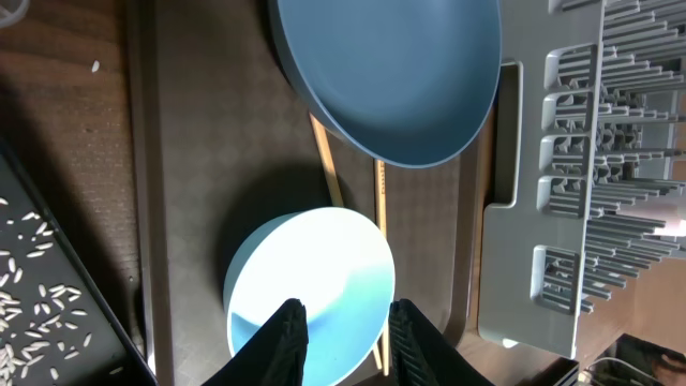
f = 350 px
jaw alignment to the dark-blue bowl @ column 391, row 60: right by 3.8 centimeters; up by 4.4 centimeters
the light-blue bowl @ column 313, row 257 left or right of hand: left
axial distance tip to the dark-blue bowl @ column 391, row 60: 23.4 centimeters
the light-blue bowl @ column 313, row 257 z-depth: 25.8 centimeters
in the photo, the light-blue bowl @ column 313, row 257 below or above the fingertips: above
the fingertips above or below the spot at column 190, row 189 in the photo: below
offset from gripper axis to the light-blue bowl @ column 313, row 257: left by 2.3 centimeters; down by 8.4 centimeters
